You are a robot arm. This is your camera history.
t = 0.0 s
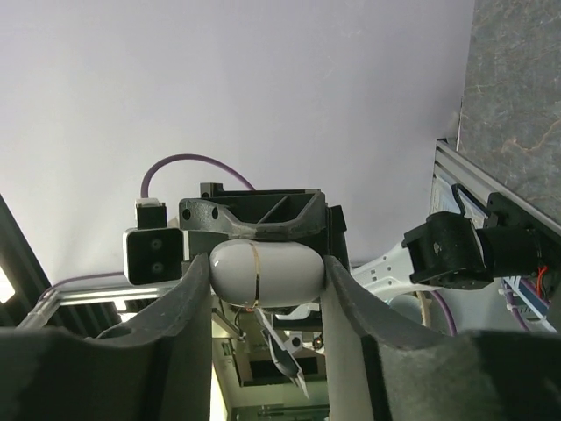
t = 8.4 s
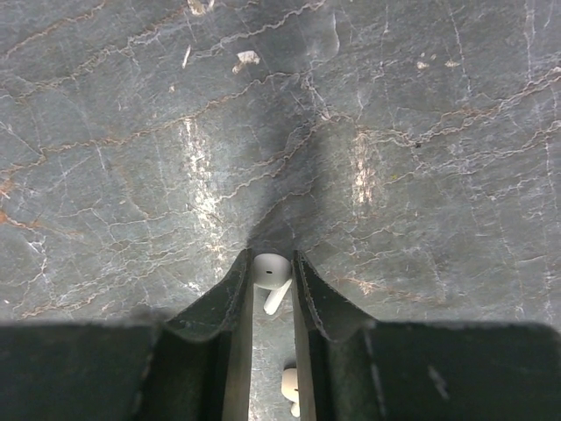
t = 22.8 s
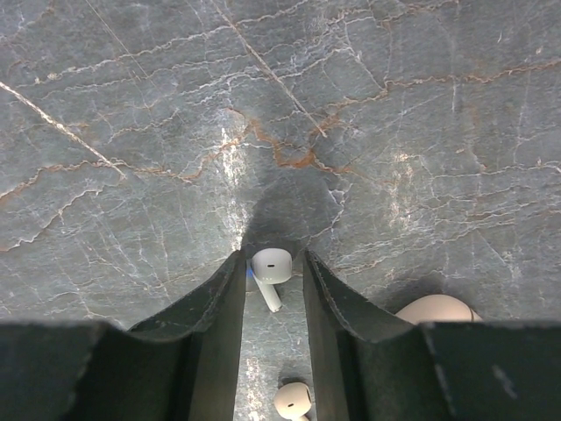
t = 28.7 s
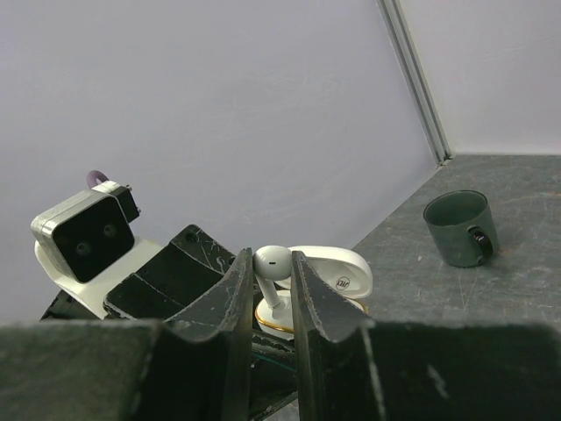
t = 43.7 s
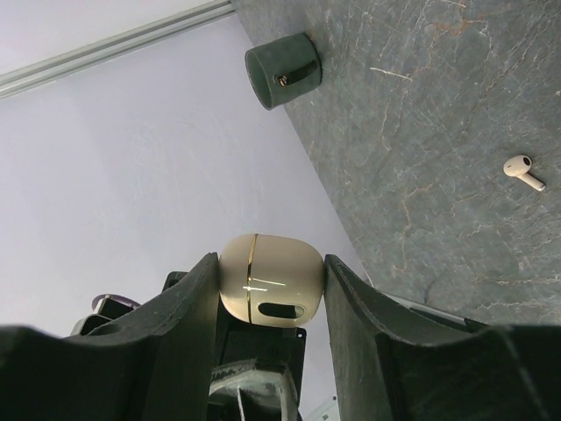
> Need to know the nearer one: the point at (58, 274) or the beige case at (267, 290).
The nearer one is the beige case at (267, 290).
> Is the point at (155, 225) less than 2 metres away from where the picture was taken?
yep
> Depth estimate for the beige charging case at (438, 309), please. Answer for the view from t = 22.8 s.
It's about 0.136 metres away.
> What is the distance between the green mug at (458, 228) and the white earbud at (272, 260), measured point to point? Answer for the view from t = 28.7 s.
The distance is about 0.420 metres.
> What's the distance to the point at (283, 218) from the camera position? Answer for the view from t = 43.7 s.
Approximately 0.789 metres.
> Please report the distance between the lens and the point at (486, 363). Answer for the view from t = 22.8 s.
Estimated at 0.031 metres.
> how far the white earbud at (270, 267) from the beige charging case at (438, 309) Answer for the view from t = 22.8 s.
Best guess: 0.070 metres.
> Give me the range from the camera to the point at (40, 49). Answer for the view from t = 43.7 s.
About 0.682 metres from the camera.
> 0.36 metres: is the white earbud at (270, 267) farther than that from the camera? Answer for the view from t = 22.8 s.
nope
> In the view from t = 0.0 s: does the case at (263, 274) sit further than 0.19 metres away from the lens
nope
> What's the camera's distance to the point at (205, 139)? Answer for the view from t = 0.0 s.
0.683 metres from the camera.
